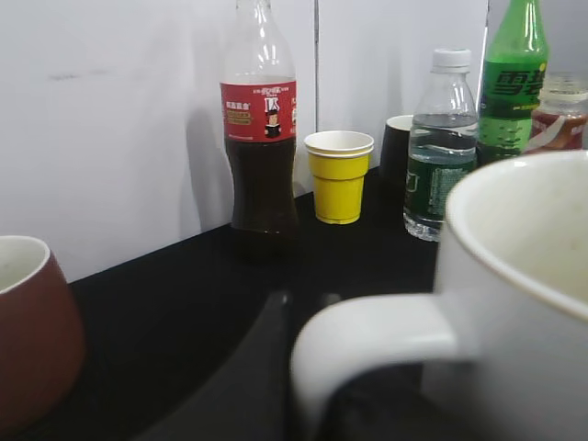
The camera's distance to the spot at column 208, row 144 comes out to forty-four centimetres.
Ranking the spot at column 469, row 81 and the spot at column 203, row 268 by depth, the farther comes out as the spot at column 469, row 81.
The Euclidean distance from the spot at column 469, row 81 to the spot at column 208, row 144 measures fifty-one centimetres.
